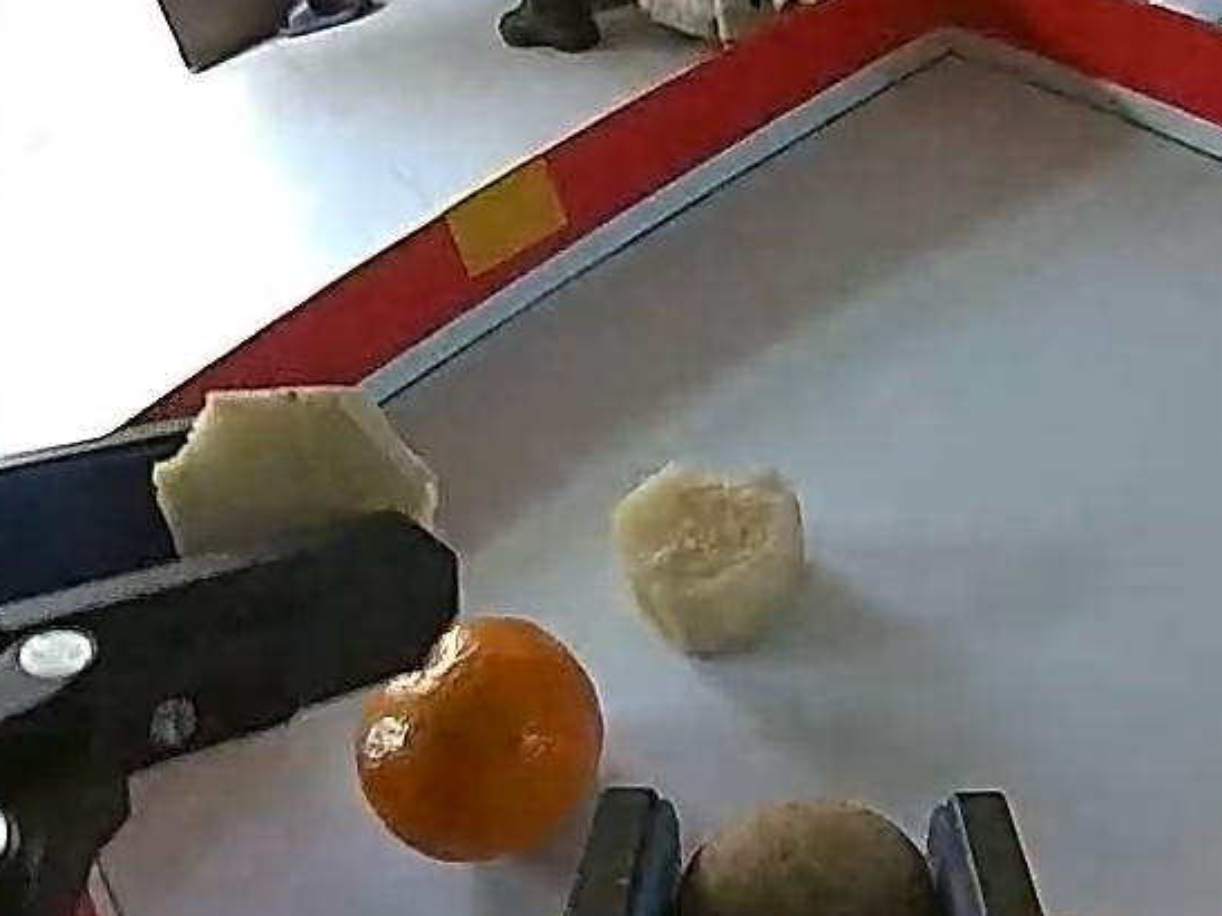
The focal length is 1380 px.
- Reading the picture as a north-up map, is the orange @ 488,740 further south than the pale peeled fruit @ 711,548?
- yes
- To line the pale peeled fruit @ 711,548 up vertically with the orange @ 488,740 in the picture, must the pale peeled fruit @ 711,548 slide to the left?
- yes
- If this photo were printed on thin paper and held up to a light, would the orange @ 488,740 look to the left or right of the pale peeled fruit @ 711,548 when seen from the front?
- left
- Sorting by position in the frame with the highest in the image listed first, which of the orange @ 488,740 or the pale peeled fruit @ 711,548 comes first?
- the pale peeled fruit
